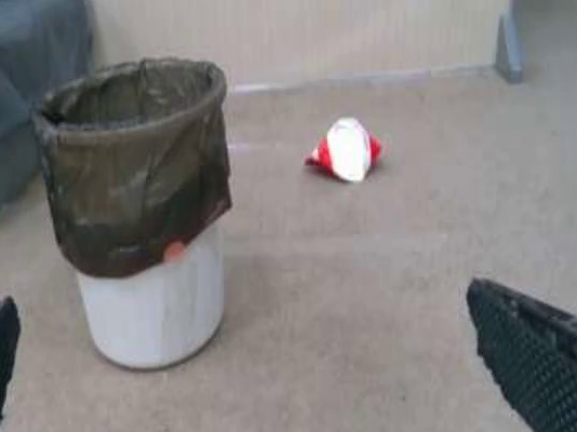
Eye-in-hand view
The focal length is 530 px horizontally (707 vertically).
How far from point <192, 4> is point <526, 28>? (Unit: feet) Round it. Leave out the unit. Answer: 4
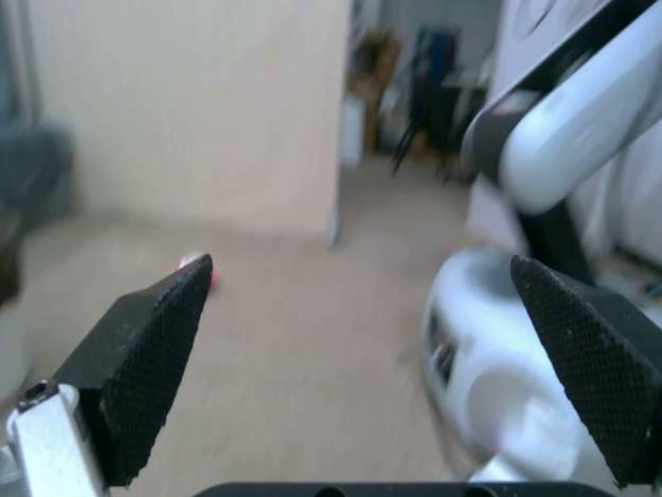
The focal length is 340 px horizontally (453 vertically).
How far from point <327, 277> is point <529, 51>? (Unit: feet) Round it. Leave out the unit. Answer: 5
